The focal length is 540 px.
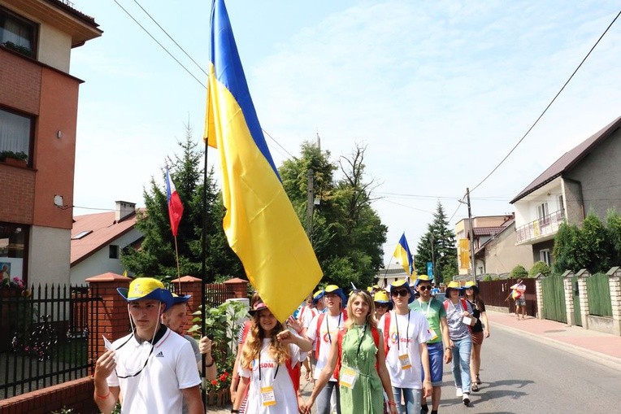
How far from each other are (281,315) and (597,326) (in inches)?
744

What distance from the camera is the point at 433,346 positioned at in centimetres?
737

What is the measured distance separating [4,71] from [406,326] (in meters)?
12.6

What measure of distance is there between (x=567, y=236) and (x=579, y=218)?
8.09 metres

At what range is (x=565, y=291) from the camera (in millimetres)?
22641

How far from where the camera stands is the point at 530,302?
28484 mm

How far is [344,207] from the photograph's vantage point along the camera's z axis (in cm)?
4184

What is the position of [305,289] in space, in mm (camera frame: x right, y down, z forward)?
(-39, 607, 3967)

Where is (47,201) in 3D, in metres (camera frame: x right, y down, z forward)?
(-7.16, -0.15, 14.76)

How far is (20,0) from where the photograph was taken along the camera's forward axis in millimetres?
14242

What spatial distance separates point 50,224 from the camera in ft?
48.6

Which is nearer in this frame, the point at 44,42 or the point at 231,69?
the point at 231,69

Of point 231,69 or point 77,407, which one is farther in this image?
point 77,407

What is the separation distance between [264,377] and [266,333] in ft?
1.11

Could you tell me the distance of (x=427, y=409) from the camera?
24.2ft

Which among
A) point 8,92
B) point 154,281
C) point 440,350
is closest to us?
point 154,281

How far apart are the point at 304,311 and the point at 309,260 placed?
7.59 metres

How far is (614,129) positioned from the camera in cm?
3275

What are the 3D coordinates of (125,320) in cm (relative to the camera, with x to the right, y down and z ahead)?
(-276, 170, 809)

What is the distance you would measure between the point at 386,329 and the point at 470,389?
10.5ft

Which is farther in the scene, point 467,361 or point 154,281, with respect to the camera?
point 467,361

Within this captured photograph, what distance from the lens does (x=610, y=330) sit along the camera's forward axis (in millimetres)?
17953

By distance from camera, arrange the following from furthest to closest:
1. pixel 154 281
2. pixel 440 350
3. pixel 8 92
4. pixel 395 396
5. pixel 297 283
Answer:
pixel 8 92
pixel 440 350
pixel 395 396
pixel 297 283
pixel 154 281
